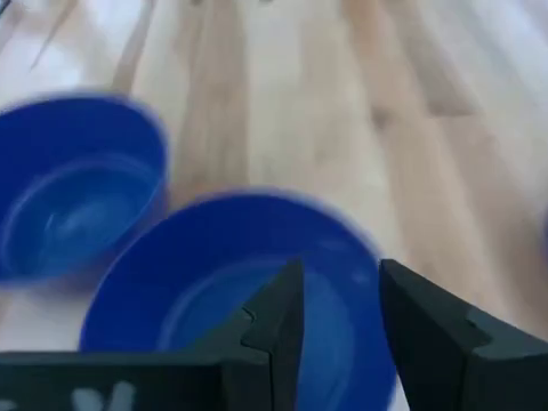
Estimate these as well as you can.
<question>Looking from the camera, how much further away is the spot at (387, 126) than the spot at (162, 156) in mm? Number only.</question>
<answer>54</answer>
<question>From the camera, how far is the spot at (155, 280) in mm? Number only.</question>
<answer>169</answer>
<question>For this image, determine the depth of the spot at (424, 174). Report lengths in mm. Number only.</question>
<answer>225</answer>
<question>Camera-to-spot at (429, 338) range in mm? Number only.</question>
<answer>69</answer>
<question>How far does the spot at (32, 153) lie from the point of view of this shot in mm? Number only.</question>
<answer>226</answer>
